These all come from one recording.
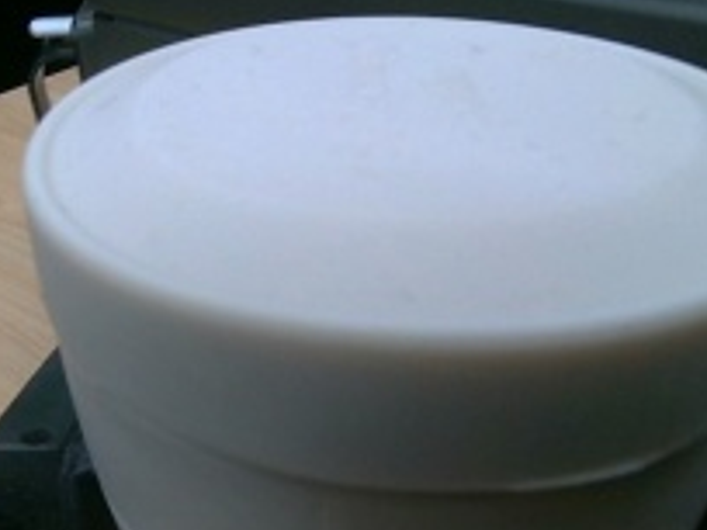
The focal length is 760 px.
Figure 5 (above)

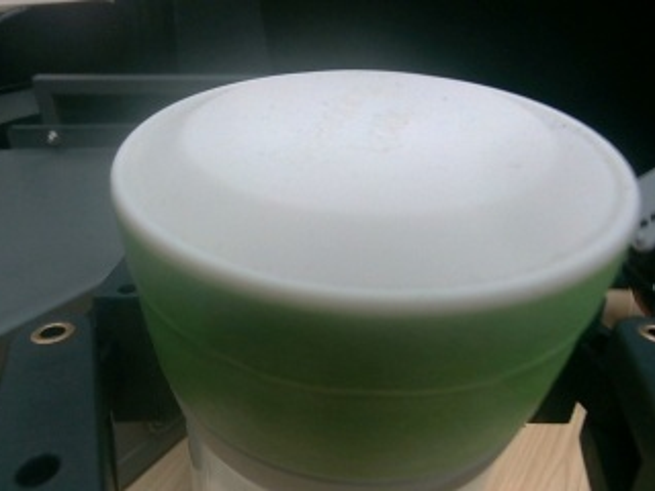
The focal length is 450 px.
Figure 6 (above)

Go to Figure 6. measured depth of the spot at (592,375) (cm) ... 7.5
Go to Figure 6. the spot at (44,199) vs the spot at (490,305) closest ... spot at (490,305)
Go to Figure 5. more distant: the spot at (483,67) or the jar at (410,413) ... spot at (483,67)
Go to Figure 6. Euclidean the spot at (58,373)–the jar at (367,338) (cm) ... 4.5
